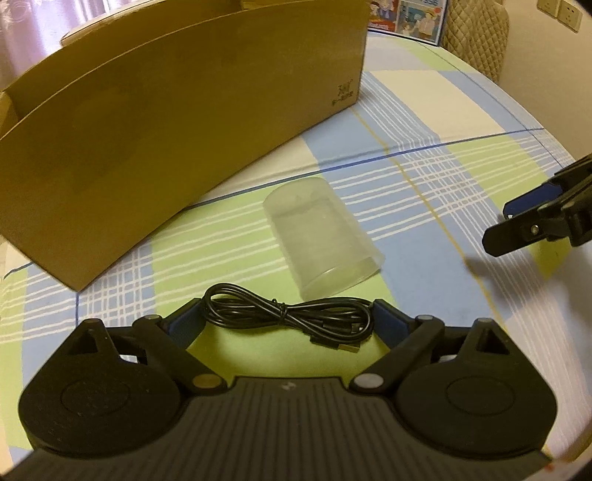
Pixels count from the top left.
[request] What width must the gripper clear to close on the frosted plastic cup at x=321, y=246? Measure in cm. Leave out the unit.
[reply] 5.5
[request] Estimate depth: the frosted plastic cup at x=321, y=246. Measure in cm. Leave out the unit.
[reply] 17.4
